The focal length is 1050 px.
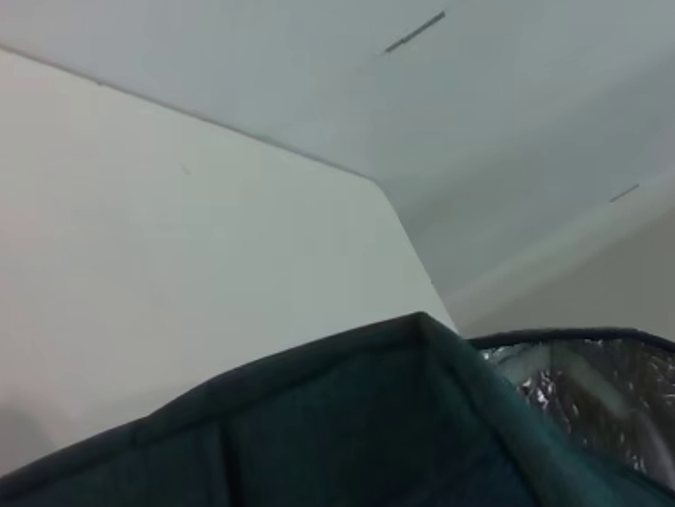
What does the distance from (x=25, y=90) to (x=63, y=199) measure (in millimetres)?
56

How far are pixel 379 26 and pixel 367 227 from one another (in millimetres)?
205

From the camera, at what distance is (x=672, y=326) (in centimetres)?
141.9

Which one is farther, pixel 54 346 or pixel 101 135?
pixel 101 135

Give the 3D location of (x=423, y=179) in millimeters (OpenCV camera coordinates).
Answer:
(72, -63, 880)

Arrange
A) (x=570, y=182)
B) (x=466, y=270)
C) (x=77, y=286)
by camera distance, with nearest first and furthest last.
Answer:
(x=77, y=286), (x=570, y=182), (x=466, y=270)

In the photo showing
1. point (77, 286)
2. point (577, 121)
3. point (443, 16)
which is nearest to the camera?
point (77, 286)

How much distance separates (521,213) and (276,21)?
0.617 metres

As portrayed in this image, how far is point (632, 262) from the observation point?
1.431 meters

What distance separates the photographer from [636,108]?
94.0 centimetres

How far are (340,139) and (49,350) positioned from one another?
371 millimetres

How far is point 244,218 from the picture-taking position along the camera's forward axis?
59.6 centimetres

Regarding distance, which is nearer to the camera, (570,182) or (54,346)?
(54,346)

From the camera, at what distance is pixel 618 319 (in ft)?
4.723

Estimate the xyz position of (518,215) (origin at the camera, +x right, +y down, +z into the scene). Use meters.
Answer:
(0.193, -0.041, 1.114)

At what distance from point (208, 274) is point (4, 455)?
19.2cm

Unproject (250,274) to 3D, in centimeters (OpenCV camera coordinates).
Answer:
(-4.7, 1.1, 56.6)

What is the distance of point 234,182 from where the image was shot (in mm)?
610

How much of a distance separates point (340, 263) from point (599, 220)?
686mm

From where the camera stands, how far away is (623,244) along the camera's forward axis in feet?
4.707

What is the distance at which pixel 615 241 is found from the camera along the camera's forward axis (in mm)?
1433

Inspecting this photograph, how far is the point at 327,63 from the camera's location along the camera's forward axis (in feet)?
2.014

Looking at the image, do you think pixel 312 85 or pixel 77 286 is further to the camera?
pixel 312 85
